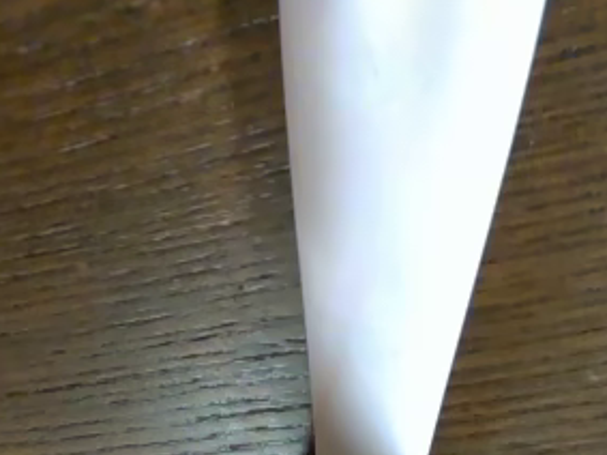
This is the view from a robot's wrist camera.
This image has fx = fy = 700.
Question: The spot at [457, 177] is less than 0.028 metres from camera, true? Return a boolean.
Answer: false

Question: Estimate the distance that separates the spot at [37, 213] and the spot at [114, 378]. Report lengths in m.
Answer: 0.024

Question: How far is the spot at [7, 280] from the spot at [71, 402] (m)?
Answer: 0.019

Question: Depth reading at the spot at [37, 213] (m)?
Answer: 0.084

